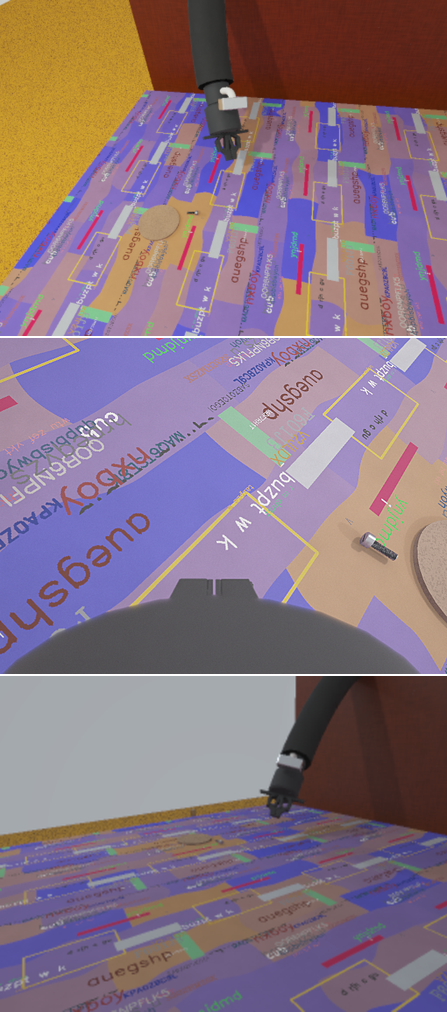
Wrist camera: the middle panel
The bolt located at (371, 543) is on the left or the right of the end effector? right
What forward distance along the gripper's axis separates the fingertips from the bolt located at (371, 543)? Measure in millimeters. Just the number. 88
